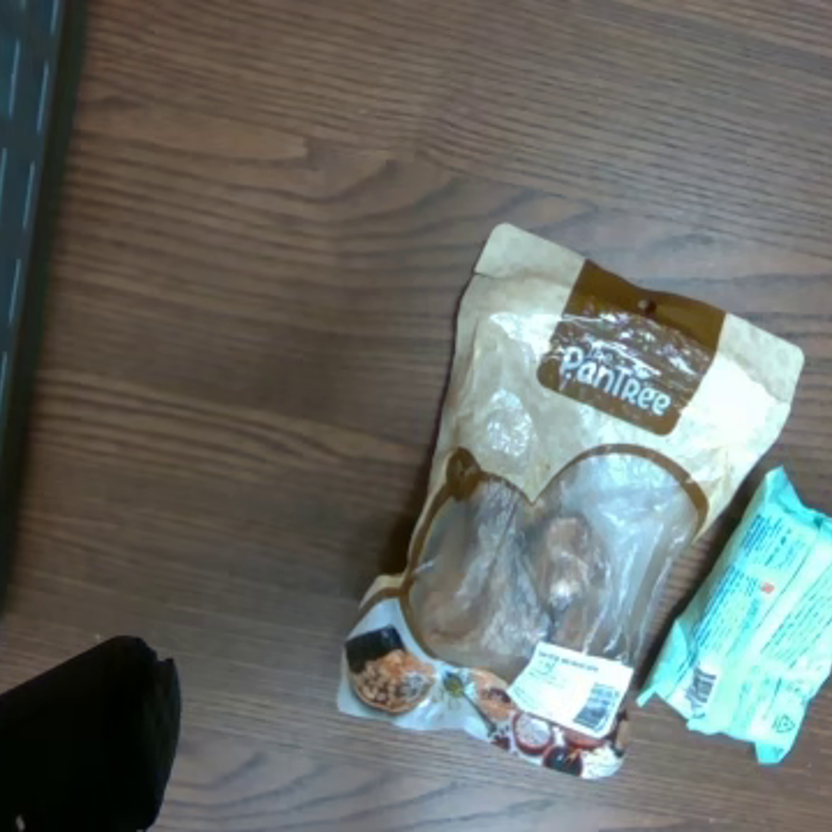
From the camera's view, relative to the PanTree snack bag @ (620, 389), the teal packet is on the right.
Vertical direction of the PanTree snack bag @ (620, 389) from the teal packet in the frame: up
